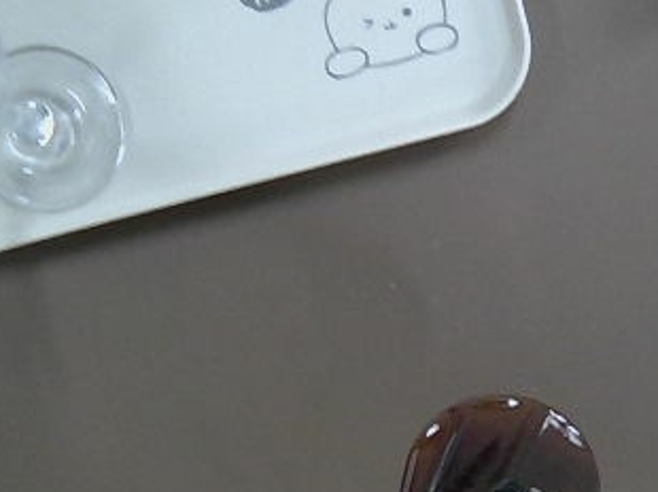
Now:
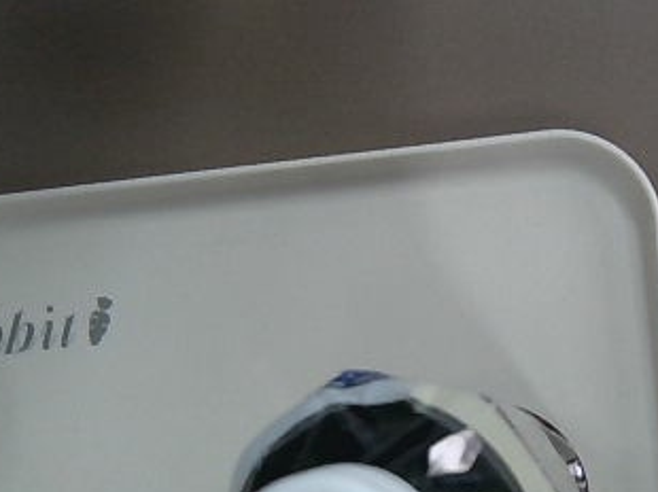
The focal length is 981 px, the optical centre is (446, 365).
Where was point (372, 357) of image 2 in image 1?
out of view
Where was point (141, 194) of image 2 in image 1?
out of view
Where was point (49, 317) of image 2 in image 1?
out of view
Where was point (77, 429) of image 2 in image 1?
out of view
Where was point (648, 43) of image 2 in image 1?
out of view
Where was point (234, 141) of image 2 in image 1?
out of view
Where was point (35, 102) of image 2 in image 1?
out of view
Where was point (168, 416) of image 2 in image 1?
out of view
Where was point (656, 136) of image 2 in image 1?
out of view
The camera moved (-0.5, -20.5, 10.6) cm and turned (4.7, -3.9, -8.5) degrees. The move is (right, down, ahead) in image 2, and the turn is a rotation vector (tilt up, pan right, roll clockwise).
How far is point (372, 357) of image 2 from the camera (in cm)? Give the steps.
In image 1: out of view, so can't triangulate
Estimated depth ≈ 33.6 cm
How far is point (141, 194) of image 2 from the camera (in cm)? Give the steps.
In image 1: out of view, so can't triangulate
Estimated depth ≈ 33.7 cm
